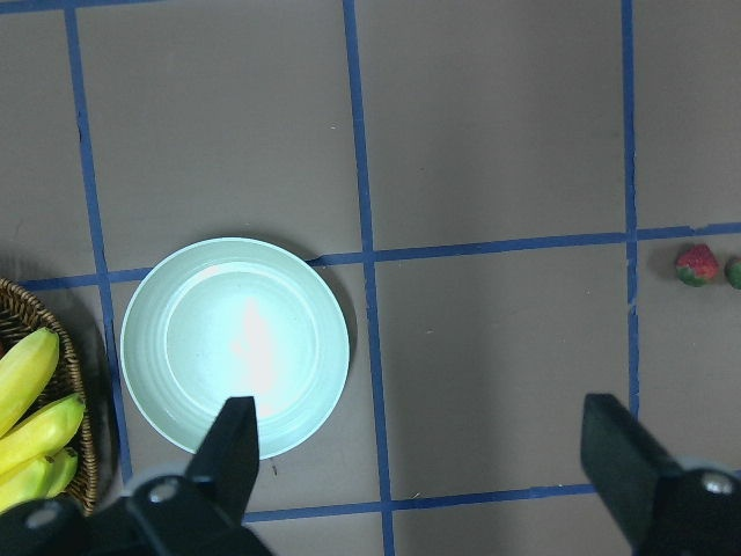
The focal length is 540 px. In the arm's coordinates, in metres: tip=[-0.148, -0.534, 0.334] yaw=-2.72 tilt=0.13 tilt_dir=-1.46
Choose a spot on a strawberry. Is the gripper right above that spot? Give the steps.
Strawberry: at (696, 265)
Going straight down, the gripper lands at: (386, 288)
Gap right in the picture ≈ 0.267 m
Gap up in the picture ≈ 0.019 m
Picture right, in the arm's axes = (cos(yaw), sin(yaw)) = (cos(-2.72), sin(-2.72)) = (-0.912, -0.409)
Picture up, in the arm's axes = (-sin(yaw), cos(yaw)) = (0.409, -0.912)
Move = gap right · picture right + gap up · picture up = 0.267 · (-0.912, -0.409) + 0.019 · (0.409, -0.912) = (-0.236, -0.127) m
Target = tip + move = (-0.148, -0.534) + (-0.236, -0.127) = (-0.384, -0.661) m
Length of the move = √((-0.236)² + (-0.127)²) = 0.268 m
Lined up (within 0.02 m)? 0.268 ≥ 0.02, so no
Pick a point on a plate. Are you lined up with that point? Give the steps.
Plate: at (233, 317)
Going straight down, the gripper lands at: (386, 288)
Gap right in the picture ≈ -0.138 m
Gap up in the picture ≈ -0.024 m
Picture right, in the arm's axes = (cos(yaw), sin(yaw)) = (cos(-2.72), sin(-2.72)) = (-0.912, -0.409)
Picture up, in the arm's axes = (-sin(yaw), cos(yaw)) = (0.409, -0.912)
Move = gap right · picture right + gap up · picture up = -0.138 · (-0.912, -0.409) + (-0.024) · (0.409, -0.912) = (0.116, 0.078) m
Target = tip + move = (-0.148, -0.534) + (0.116, 0.078) = (-0.032, -0.456) m
Length of the move = √(0.116² + 0.078²) = 0.140 m
Lined up (within 0.02 m)? 0.140 ≥ 0.02, so no
